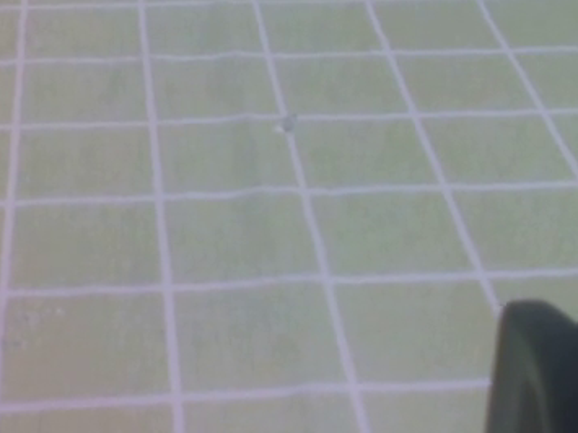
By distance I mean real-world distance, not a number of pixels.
<question>Find the distance between point (21, 370) and point (533, 293).</question>
<answer>around 157 millimetres</answer>
<question>Please tell me the depth of point (533, 293) as seen from the camera.</question>
<answer>around 316 millimetres</answer>
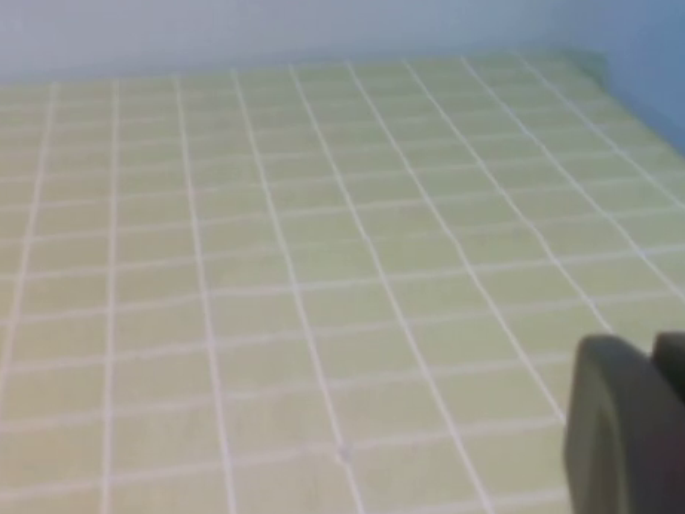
<question>Find the distance between point (474, 20) and point (663, 505).</question>
<answer>around 727 millimetres</answer>
<question>Please tell me the depth of point (589, 274) as seen from the camera.</question>
<answer>around 494 millimetres</answer>
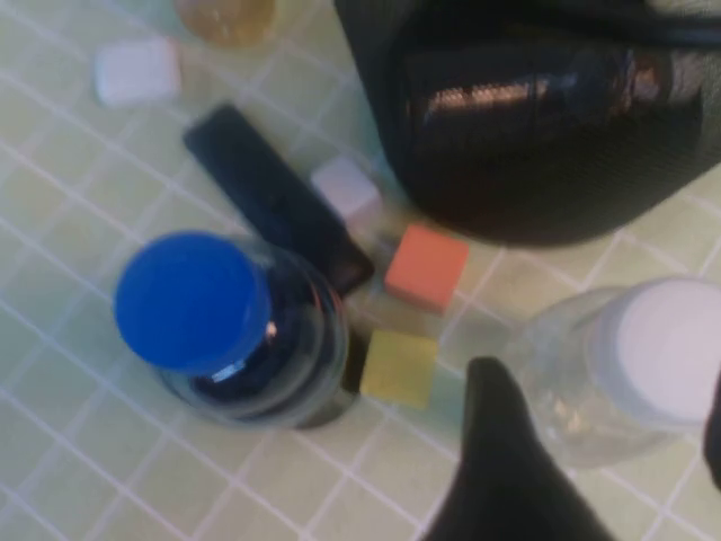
<question>Find the distance between point (80, 286) and point (515, 427).</question>
<answer>around 391 millimetres</answer>
<question>Please tell me the depth of point (91, 315) as seen from the camera.</question>
<answer>around 425 millimetres</answer>
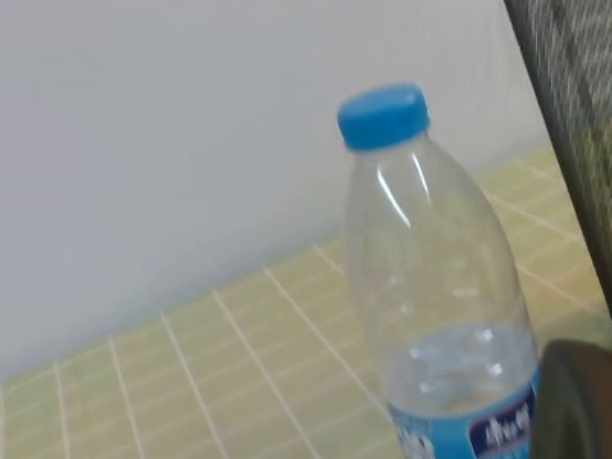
<question>Find the distance between point (316, 442) and point (203, 162).</question>
<answer>around 297 millimetres</answer>
<question>Please tell me the depth of point (302, 177) as seen from the camera.</question>
<answer>around 792 millimetres</answer>
